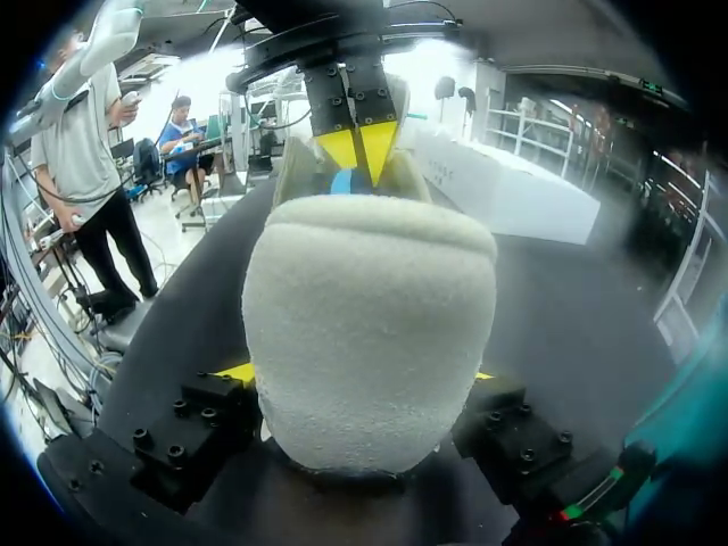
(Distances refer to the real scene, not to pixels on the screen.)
The spot at (x=419, y=80) lies at a distance from the spot at (x=257, y=141) of about 114.5 in.
The range from the camera to the spot at (x=185, y=322) is 6.0 in.
The distance between the camera and the spot at (x=412, y=166) comes out to 4.5 in.
The depth of the spot at (x=419, y=80) exceeds that of the spot at (x=419, y=379) by 116.9 in.
The spot at (x=422, y=77) is at a depth of 117.9 in.
From the spot at (x=185, y=322) to the spot at (x=422, y=77) it is 182.1 in.
The estimated distance from the spot at (x=509, y=363) to the spot at (x=419, y=379) is 5.2 in.
